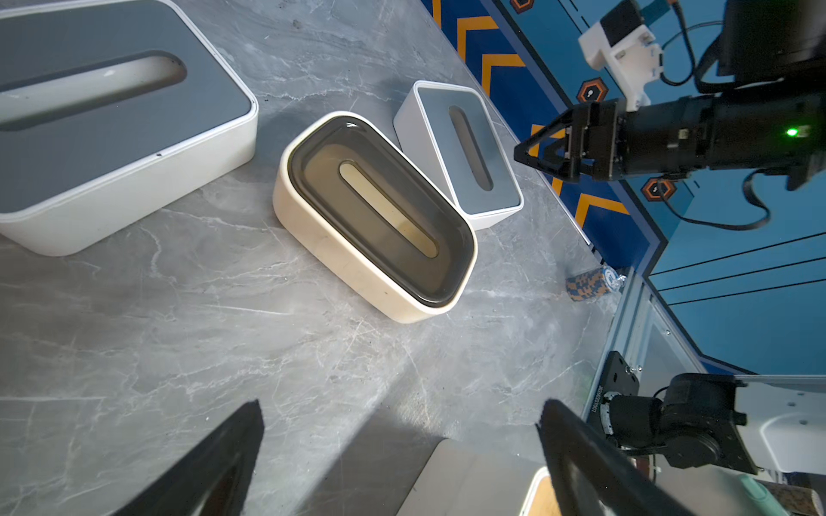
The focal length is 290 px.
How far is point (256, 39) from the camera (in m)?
0.345
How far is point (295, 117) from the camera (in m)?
0.337
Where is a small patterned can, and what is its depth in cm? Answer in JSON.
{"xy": [598, 282], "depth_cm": 43.4}
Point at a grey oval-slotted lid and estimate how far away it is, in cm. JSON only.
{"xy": [345, 142], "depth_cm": 27.3}
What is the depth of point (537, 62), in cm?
53.3
